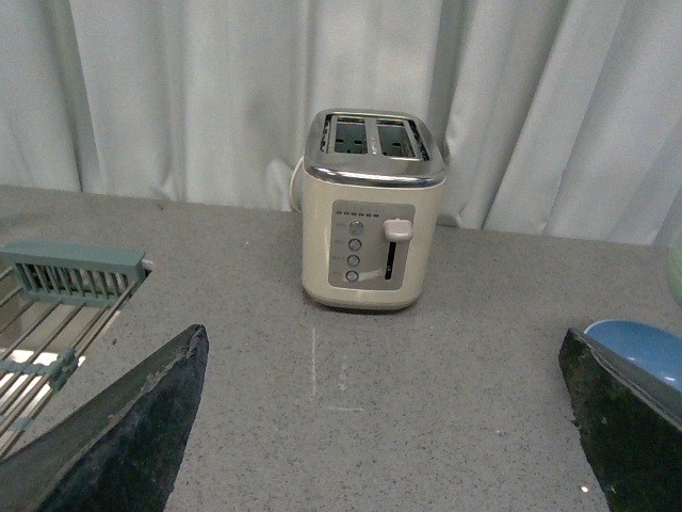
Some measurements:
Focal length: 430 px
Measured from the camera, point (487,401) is 0.418 m away.
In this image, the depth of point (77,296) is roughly 0.613 m.
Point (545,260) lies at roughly 0.660 m from the camera.
